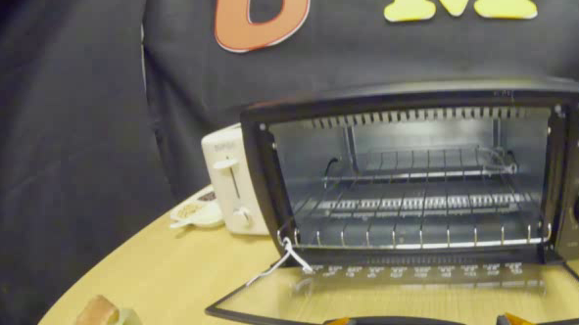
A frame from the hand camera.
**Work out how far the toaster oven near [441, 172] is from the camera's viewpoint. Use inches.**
~17.5 inches

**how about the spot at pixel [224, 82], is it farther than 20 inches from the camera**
Yes

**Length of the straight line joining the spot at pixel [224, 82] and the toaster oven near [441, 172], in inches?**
~24.4 inches

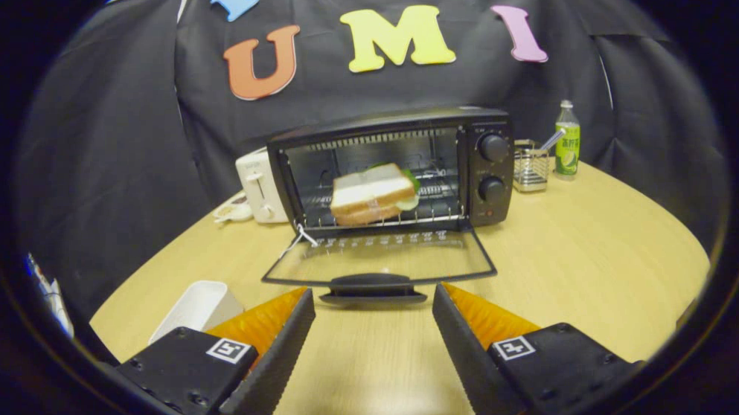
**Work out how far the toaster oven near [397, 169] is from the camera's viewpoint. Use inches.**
~13.5 inches

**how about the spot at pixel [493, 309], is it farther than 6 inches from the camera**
No

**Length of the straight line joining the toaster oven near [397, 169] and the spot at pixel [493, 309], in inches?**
~10.6 inches

